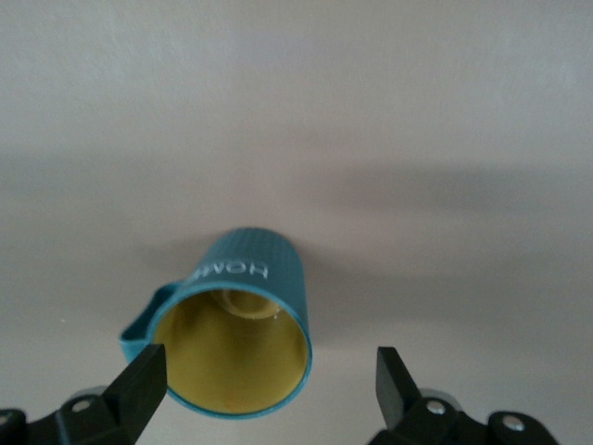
### Advance the TCP 40 mm along its approach direction: would it remain short of the cup?
yes

### Where's the cup relative to the claw, left or right? Answer in a sentence.
The cup lies to the gripper's left.

